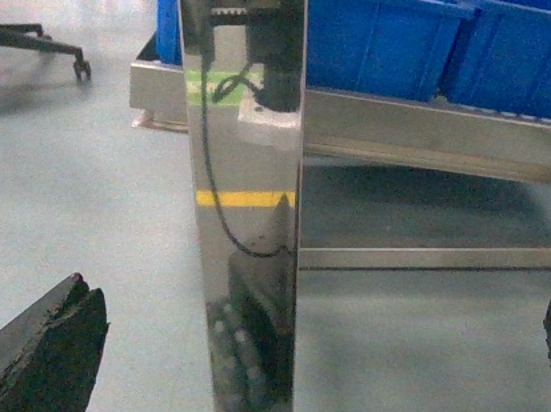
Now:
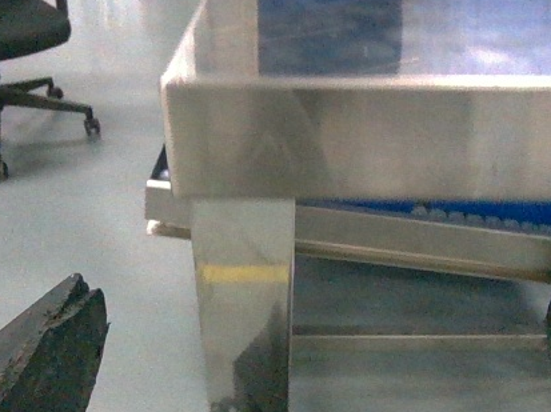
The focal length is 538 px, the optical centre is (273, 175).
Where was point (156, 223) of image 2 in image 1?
[145, 113]
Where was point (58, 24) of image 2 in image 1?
out of view
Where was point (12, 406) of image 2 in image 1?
on the gripper
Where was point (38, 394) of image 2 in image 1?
on the gripper
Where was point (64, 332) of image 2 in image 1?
on the gripper
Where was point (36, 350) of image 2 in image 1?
on the gripper
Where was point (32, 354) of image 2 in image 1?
on the gripper
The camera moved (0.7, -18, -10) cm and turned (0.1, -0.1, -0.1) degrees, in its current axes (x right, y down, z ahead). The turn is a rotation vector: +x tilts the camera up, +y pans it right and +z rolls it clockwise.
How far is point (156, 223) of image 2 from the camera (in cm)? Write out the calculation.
Match in image 1: (145, 113)
Lens distortion: small
Without the rotation = (145, 113) rotated by (-0.1, 0.1, 0.1) degrees = (146, 114)
Parallax in y = 114 - 223 = -109 px
Pixels from centre = 114 - 175 = -61 px
Depth = (focal length * move down - pixels from centre * move ahead) / parallax = (538 * (-18) - (-61) * (-10)) / (-109) = (-9684 - 610) / (-109) = -10294 / (-109) = 94.4 cm
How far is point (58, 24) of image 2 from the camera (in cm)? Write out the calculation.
Match in image 1: out of view, so can't triangulate
Estimated depth: about 157.8 cm
